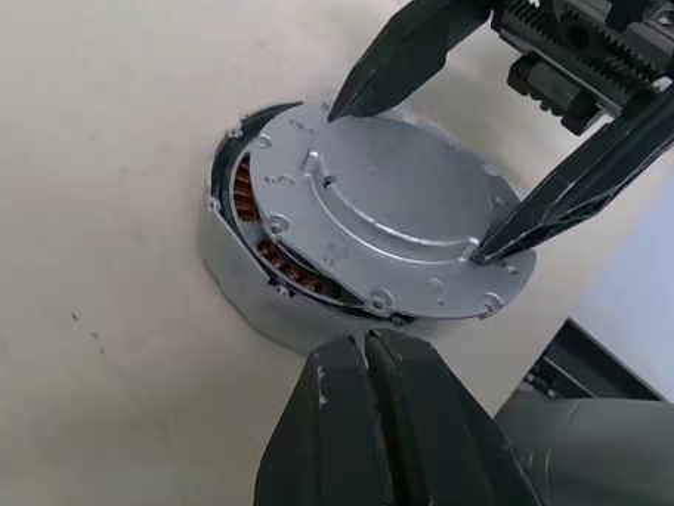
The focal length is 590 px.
What's the distance to the motor housing located at x=246, y=274 from the camera position?
Answer:
Close to 16.0 centimetres.
At what distance from the camera does the spot at x=102, y=339 appear?
Answer:
Roughly 15.2 centimetres.
Range to the spot at x=99, y=51?
Answer:
The camera is 21.4 centimetres from the spot at x=99, y=51.
Using depth, how far is the spot at x=102, y=339 from the motor housing located at x=246, y=274?
Answer:
Roughly 4.3 centimetres in a straight line.
Compute the depth of the spot at x=643, y=68 in camera coordinates.
Answer:
Close to 17.0 centimetres.
which of the spot at x=503, y=375 and the spot at x=444, y=446 does the camera see from farther away
Answer:
The spot at x=503, y=375, it's more distant.
Camera-wise, the spot at x=27, y=215 or the spot at x=5, y=68, which is closer?
Answer:
It's the spot at x=27, y=215.
